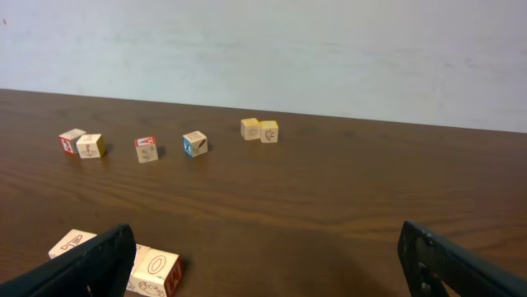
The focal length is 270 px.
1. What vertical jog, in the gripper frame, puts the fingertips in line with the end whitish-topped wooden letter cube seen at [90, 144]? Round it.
Move 0.10 m down.
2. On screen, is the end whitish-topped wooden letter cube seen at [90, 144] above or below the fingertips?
The end whitish-topped wooden letter cube seen at [90, 144] appears above the fingertips in the 2D image.
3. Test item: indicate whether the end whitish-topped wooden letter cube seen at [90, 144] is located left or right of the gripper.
From what I can see, left.
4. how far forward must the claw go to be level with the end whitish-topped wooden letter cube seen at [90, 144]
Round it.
Looks like 0.31 m.
